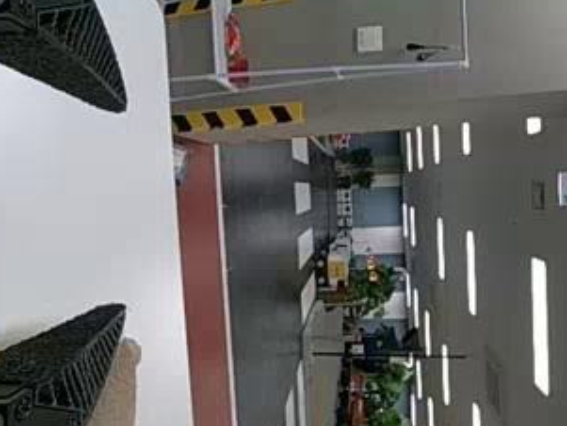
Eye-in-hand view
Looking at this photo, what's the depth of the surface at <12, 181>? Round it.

1 ft

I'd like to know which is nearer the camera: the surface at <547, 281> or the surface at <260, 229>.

the surface at <547, 281>

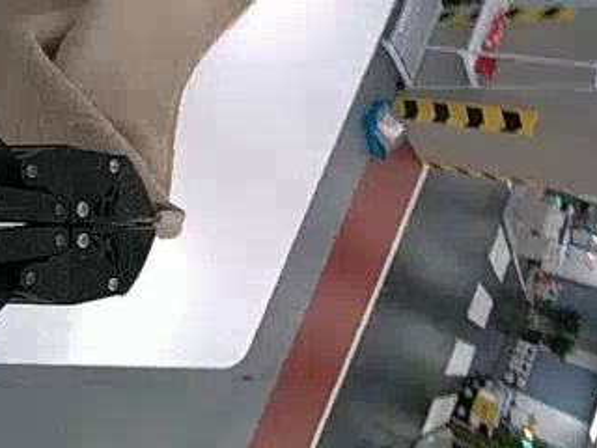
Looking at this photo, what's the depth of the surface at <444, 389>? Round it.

21 ft

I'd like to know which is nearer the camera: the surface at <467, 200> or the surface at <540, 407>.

the surface at <467, 200>

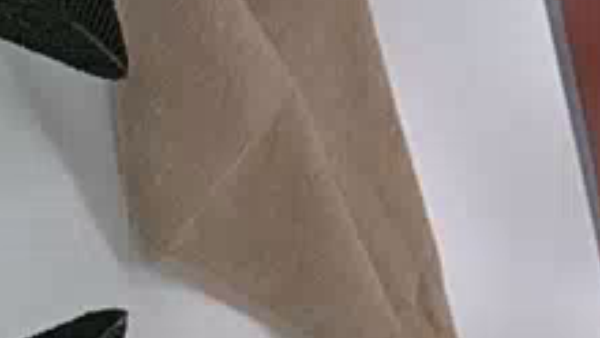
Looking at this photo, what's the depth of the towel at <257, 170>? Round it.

1 ft

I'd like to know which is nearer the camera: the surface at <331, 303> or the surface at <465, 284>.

the surface at <331, 303>

